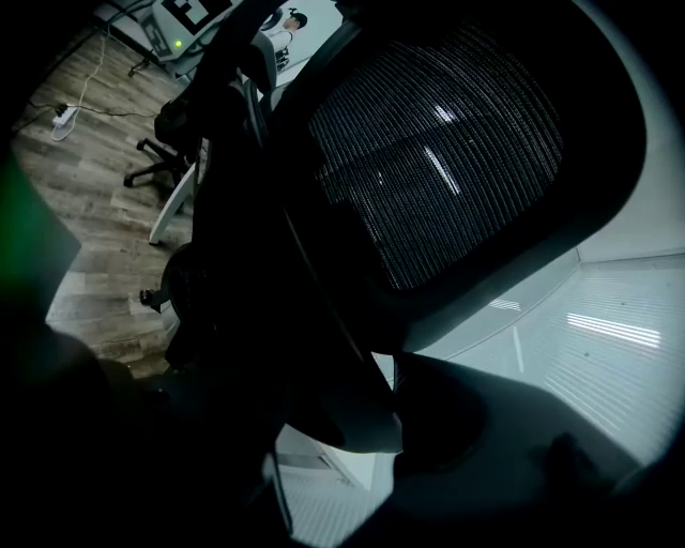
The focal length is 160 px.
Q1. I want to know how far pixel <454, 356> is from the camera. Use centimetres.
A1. Approx. 68.3 centimetres

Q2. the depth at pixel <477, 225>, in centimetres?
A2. Approx. 74.8 centimetres

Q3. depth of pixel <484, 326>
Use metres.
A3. Approx. 0.691 metres

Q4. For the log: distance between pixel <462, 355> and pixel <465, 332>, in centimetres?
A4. Approx. 12.8 centimetres

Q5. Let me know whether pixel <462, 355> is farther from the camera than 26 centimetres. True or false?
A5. True

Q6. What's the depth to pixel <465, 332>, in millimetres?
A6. Approx. 722 millimetres

